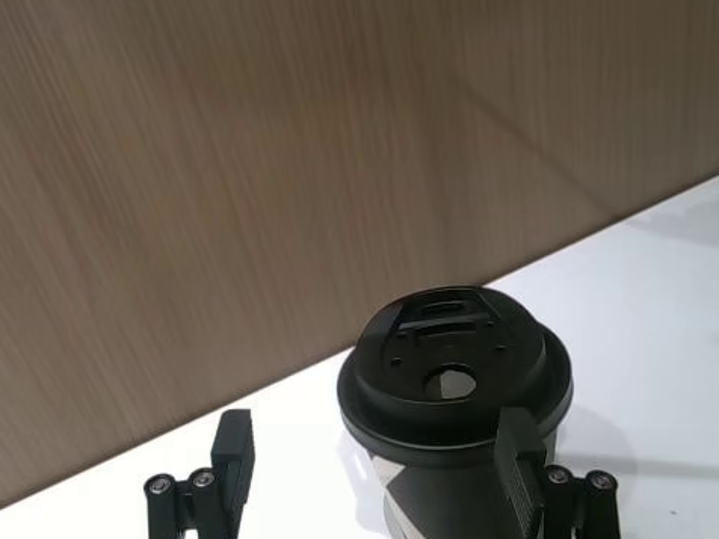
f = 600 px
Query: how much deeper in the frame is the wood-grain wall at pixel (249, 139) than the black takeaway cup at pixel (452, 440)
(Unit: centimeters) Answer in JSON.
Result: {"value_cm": 15.9}
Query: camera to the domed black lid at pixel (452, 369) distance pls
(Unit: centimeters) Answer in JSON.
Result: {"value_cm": 20.7}
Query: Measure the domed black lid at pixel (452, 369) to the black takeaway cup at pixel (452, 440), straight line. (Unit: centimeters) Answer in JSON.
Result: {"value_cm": 2.7}
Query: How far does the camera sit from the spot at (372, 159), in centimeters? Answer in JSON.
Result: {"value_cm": 38.8}
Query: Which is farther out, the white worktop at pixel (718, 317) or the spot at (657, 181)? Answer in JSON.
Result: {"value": "spot at (657, 181)"}
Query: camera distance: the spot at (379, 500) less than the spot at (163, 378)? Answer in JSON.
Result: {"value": true}
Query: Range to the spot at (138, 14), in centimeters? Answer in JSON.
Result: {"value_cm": 30.1}
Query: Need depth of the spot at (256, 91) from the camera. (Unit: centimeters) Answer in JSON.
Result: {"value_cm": 34.1}
